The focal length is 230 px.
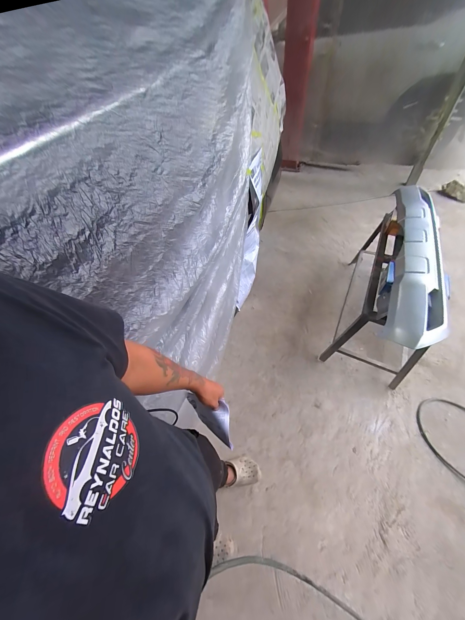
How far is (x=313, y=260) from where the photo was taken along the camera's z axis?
6.824ft

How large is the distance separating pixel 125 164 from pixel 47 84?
0.14m

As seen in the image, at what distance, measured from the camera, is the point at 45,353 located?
0.596 feet

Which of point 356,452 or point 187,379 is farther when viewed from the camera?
point 356,452

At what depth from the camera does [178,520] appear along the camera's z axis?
0.808ft

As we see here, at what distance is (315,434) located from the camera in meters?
1.19

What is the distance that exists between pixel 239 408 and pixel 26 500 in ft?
4.17

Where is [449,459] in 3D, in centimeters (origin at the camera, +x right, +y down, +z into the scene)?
(106.4, 73.4, 111.6)

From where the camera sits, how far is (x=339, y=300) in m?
1.75

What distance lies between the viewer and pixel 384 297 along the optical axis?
1.08 m

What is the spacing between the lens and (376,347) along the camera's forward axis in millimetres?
1550

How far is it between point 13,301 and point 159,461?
0.650ft

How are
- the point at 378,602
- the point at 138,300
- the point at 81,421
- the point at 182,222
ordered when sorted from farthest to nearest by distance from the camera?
1. the point at 378,602
2. the point at 182,222
3. the point at 138,300
4. the point at 81,421

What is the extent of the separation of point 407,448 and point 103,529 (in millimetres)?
1466

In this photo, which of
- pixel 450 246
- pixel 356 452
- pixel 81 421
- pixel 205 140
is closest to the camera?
pixel 81 421

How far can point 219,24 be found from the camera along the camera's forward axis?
0.73 metres

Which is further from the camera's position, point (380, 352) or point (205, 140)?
point (380, 352)

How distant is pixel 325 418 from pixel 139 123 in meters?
1.42

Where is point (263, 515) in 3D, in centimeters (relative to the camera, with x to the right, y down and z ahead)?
(13.6, 91.6, 101.2)

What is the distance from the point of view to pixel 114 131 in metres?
0.45

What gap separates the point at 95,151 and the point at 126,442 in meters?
0.50

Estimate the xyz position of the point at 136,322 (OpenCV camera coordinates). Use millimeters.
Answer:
(-210, 27, 499)

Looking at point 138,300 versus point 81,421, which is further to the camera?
point 138,300
